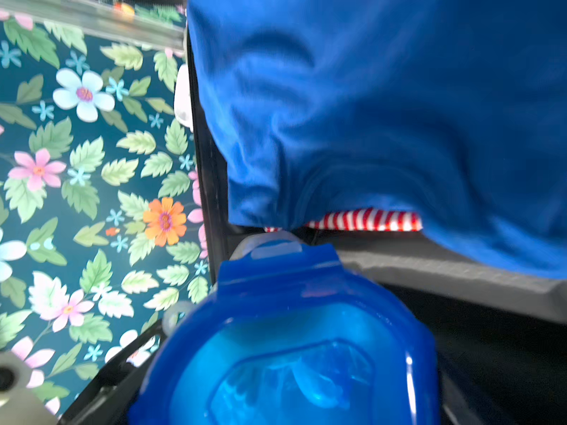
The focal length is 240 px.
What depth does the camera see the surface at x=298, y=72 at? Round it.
~15 cm
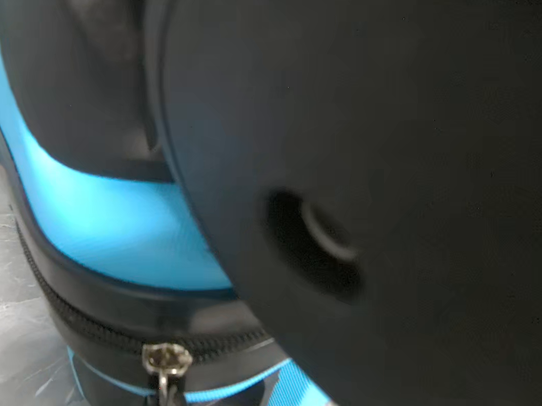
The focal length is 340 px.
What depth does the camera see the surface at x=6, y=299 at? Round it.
~19 cm
